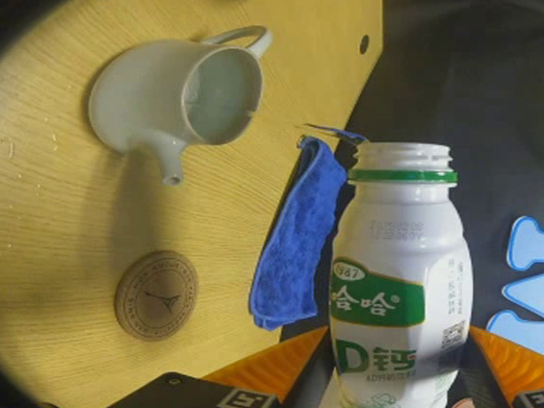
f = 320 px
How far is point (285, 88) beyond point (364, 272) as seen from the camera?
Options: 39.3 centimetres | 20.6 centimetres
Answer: 20.6 centimetres
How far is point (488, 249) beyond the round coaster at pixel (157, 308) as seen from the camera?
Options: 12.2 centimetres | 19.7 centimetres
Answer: 19.7 centimetres
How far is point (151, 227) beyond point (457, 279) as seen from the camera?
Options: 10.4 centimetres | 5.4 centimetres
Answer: 10.4 centimetres
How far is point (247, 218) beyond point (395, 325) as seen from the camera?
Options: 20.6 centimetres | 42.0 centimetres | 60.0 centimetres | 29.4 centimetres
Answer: 20.6 centimetres
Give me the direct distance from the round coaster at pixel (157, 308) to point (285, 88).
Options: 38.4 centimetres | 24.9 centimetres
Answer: 24.9 centimetres
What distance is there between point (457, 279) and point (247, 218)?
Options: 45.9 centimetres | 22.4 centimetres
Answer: 22.4 centimetres
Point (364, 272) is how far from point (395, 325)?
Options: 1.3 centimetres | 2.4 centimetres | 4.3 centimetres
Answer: 2.4 centimetres
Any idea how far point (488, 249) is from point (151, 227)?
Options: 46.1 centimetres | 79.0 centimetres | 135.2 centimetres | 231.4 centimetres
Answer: 46.1 centimetres
